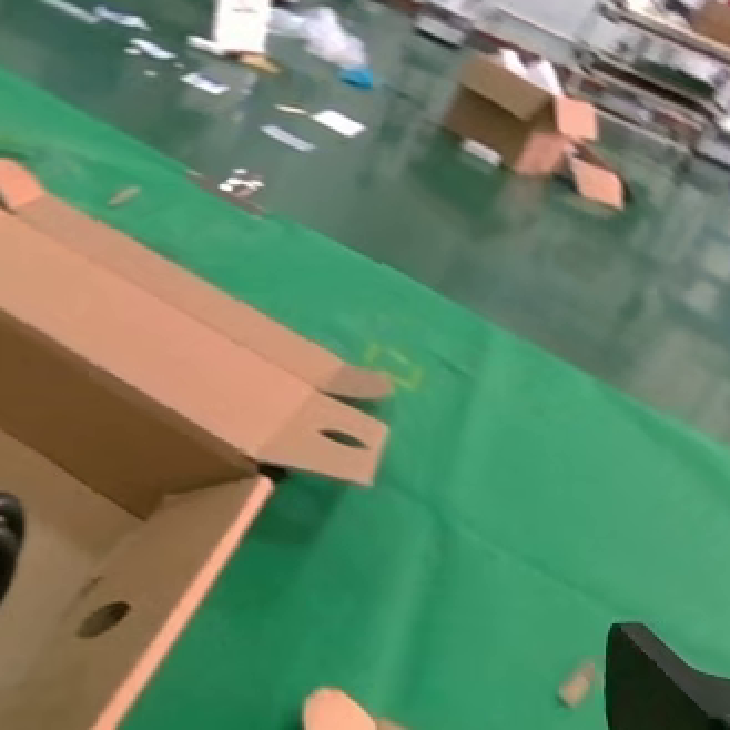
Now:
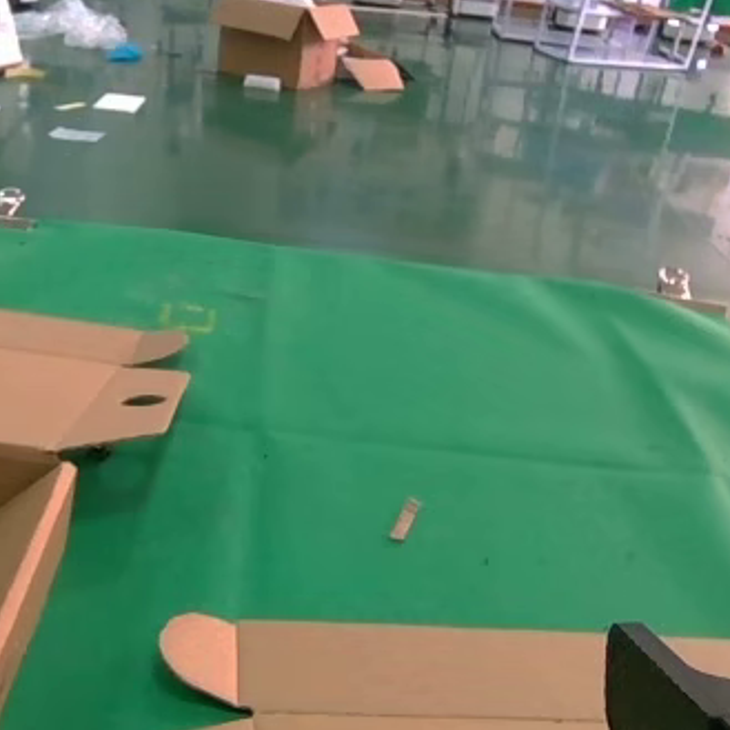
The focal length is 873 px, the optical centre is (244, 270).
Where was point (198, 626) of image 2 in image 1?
[342, 710]
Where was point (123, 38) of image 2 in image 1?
[361, 63]
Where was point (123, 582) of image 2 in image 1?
[272, 623]
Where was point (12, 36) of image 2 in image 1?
[261, 27]
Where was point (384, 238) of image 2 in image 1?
[550, 348]
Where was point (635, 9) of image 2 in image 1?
out of view
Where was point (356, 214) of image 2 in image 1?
[529, 313]
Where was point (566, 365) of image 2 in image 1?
out of view
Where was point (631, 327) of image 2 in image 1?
out of view
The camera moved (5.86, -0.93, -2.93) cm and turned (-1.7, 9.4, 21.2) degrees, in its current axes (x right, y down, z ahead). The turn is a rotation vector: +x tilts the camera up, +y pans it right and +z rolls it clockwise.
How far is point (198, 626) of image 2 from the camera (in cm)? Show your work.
Same point in image 1: (342, 710)
Lens distortion: small
With the camera's turn undone = (342, 710) rotated by (1.7, -9.4, -21.2) degrees = (344, 633)
Parallax in x = 344 - 198 = 146 px
Pixels from centre = 344 - 244 = 100 px
Depth = (focal length * move right - pixels from centre * move ahead) / parallax = (873 * 5.86 - 100 * (-2.93)) / 146 = (5115.78 - (-293)) / 146 = 5408.78 / 146 = 37.0 cm
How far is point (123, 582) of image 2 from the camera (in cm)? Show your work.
Same point in image 1: (272, 623)
Lens distortion: small
With the camera's turn undone = (272, 623) rotated by (1.7, -9.4, -21.2) degrees = (252, 585)
Parallax in x = 252 - 123 = 129 px
Pixels from centre = 252 - 244 = 8 px
Depth = (focal length * move right - pixels from centre * move ahead) / parallax = (873 * 5.86 - 8 * (-2.93)) / 129 = (5115.78 - (-23.44)) / 129 = 5139.22 / 129 = 39.8 cm
